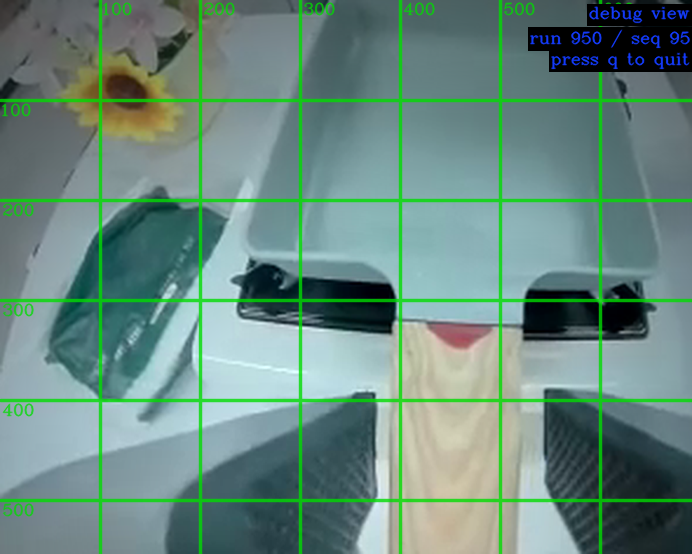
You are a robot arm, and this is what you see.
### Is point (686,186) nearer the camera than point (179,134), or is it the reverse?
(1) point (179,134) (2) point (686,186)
(2)

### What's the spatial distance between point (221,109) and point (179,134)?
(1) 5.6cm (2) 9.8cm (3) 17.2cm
(1)

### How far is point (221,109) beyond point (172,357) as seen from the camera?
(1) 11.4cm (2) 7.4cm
(1)

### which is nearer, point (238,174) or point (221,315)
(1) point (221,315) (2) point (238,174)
(1)

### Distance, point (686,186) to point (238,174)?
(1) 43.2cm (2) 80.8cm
(1)

